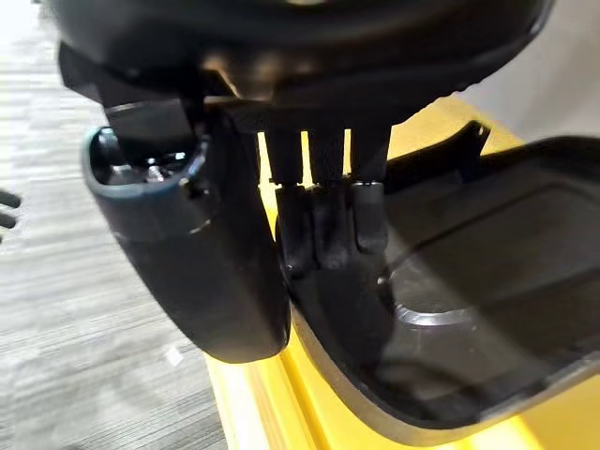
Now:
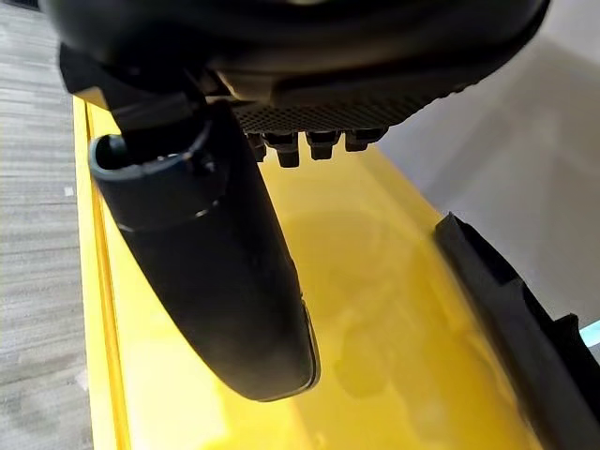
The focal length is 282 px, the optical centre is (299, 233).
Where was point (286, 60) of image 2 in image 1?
on the gripper
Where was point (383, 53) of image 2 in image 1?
on the gripper
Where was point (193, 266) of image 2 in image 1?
on the gripper
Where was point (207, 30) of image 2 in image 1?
on the gripper
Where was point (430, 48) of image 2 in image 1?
on the gripper
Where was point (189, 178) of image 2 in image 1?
on the gripper
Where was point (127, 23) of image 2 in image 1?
on the gripper
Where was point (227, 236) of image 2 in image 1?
on the gripper
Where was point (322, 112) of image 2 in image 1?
on the gripper
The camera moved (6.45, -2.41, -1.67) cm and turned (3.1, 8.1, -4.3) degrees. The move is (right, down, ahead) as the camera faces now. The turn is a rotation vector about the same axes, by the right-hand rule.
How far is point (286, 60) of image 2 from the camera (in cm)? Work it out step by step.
Match in image 1: it moves with the camera, so can't triangulate
Depth ≈ 5.0 cm
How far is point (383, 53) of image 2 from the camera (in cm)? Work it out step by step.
Match in image 1: it moves with the camera, so can't triangulate
Depth ≈ 4.9 cm
